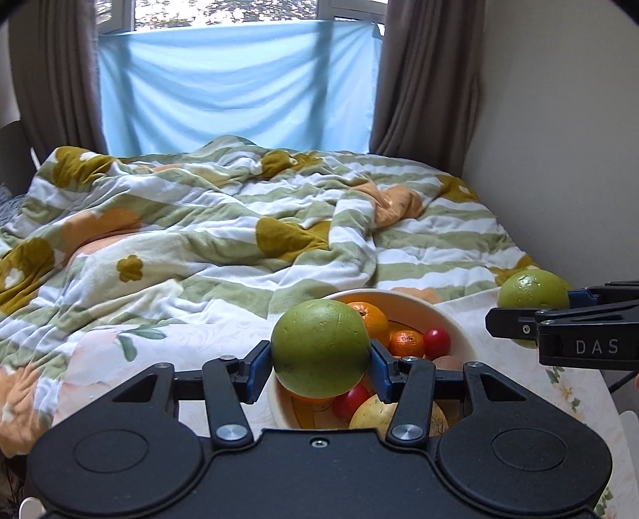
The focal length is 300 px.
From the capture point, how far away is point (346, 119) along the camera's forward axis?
1273 mm

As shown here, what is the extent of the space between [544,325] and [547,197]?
95.9 cm

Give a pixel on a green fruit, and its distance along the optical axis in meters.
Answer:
(322, 348), 0.117 meters

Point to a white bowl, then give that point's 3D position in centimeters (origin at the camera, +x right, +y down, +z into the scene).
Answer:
(455,331), at (13.3, 5.1, 26.9)

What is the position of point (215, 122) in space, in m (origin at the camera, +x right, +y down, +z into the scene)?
(-0.474, -0.713, 1.166)

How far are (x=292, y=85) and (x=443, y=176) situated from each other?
29.93 inches

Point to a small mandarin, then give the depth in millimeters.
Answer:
[406,342], 252 millimeters

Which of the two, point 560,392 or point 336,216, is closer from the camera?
point 560,392

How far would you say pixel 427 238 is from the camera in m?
0.761

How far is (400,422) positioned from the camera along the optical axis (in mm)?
67

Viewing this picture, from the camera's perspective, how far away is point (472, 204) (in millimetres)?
890

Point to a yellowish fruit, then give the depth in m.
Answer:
(375, 413), 0.172 m

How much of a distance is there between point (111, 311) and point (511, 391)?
0.654 m

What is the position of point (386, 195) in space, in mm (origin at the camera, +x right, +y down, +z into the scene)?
(206, -259, 877)

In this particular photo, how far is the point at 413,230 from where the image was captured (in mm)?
786

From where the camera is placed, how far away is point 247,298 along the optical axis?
0.551m

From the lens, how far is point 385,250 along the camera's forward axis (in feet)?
2.367

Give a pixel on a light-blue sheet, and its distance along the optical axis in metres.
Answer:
(240,87), 1.078 metres

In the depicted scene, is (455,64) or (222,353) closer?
(222,353)

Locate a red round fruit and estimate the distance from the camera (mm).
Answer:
(437, 342), 258 mm

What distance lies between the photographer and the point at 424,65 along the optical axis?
3.054 ft

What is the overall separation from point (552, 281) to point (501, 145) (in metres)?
1.097

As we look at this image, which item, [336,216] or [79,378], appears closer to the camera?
[79,378]
